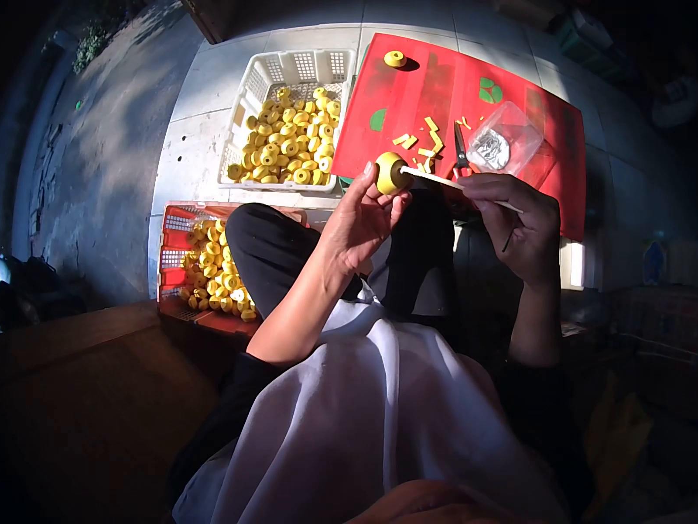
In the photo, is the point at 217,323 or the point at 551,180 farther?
the point at 217,323

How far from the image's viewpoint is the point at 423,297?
41.2cm

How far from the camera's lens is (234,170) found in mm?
692

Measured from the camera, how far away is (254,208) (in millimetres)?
525

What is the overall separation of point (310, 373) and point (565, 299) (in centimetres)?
98.2

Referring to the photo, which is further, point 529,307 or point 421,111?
point 421,111

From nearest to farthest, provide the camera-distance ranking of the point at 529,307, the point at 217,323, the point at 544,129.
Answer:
the point at 529,307
the point at 544,129
the point at 217,323

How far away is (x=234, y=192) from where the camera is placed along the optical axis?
834 mm

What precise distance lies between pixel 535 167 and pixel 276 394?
0.646 meters

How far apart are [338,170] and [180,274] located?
64.5cm

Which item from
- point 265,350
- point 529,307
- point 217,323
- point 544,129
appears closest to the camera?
point 529,307

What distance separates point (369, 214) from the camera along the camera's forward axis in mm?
328

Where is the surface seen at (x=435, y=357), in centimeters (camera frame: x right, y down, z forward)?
(9.9, 11.3, 29.0)

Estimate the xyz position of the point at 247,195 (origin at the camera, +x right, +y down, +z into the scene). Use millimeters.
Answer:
(-343, -217, 832)

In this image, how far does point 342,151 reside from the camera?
48.9 centimetres

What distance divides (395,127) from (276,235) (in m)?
0.317

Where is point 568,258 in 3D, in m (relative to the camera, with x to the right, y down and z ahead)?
(0.827, -0.014, 0.769)

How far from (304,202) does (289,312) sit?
542 millimetres

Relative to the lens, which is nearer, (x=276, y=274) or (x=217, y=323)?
(x=276, y=274)

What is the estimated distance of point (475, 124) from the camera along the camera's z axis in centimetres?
47.5

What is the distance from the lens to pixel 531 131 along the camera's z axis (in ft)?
1.532

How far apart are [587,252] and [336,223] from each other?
91.1cm

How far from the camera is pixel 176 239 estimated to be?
72.4 centimetres
